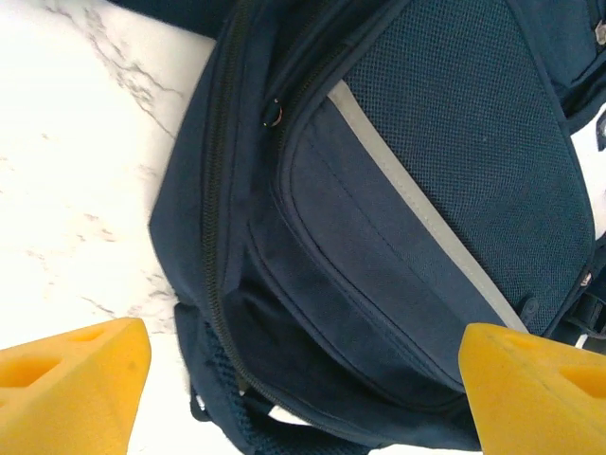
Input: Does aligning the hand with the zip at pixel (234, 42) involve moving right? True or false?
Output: False
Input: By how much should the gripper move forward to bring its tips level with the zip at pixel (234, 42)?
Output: 9.9 cm
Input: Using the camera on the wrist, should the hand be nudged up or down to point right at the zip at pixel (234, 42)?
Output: Up
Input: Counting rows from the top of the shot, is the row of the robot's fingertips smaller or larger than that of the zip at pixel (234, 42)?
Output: Larger
